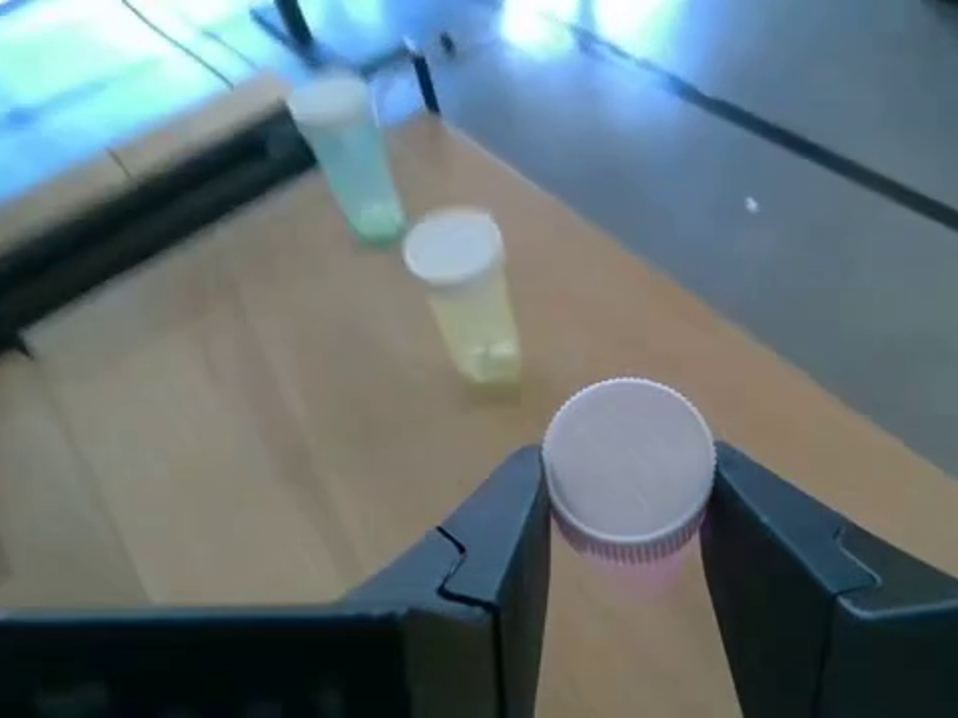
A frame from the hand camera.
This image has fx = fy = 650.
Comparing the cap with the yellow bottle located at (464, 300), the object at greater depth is the yellow bottle.
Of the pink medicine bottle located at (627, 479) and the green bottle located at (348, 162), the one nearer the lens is the pink medicine bottle.
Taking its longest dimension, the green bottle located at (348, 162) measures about 7 cm.
